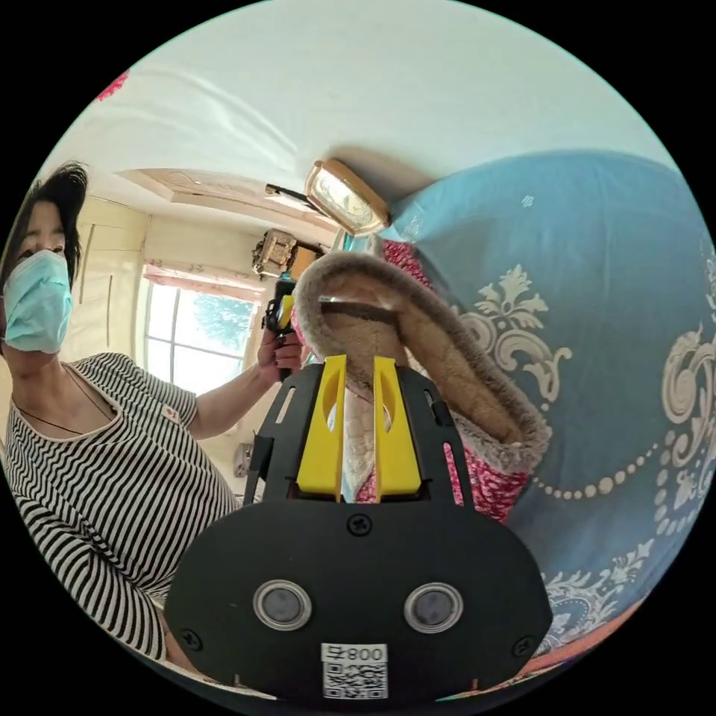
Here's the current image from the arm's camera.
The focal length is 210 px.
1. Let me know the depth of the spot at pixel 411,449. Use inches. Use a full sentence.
In camera coordinates, the spot at pixel 411,449 has a depth of 2.8 inches.
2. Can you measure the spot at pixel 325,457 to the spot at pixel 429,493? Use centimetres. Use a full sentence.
The segment joining the spot at pixel 325,457 and the spot at pixel 429,493 has a length of 3.6 centimetres.
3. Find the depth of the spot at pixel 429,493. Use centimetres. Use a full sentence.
The distance between the lens and the spot at pixel 429,493 is 5.6 centimetres.
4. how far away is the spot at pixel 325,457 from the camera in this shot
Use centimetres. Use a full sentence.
The spot at pixel 325,457 lies at roughly 6.7 centimetres from the camera.
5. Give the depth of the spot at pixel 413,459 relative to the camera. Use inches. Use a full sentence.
The estimated depth of the spot at pixel 413,459 from the camera is 2.6 inches.
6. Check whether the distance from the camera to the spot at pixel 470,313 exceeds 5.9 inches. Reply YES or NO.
YES
